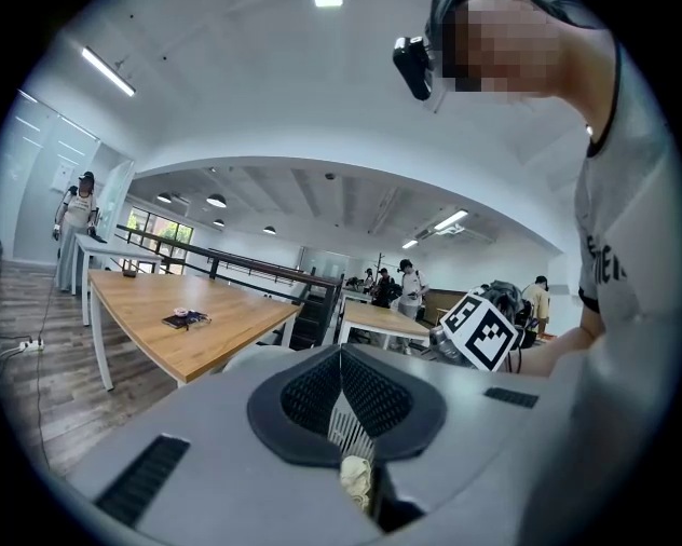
(1) Estimate how far from the lens the spot at column 251, row 298 is. Reply in plain English.
Solution: It's 3.5 ft away.
(2) Can you tell how far the spot at column 340, row 265 is from the camera? Reply in plain English.
Solution: Maybe 17.9 ft.
(3) I need the actual distance from the spot at column 245, row 192 to the spot at column 442, row 141, not the on-screen one. Reply in plain English.
Solution: approx 18.1 ft
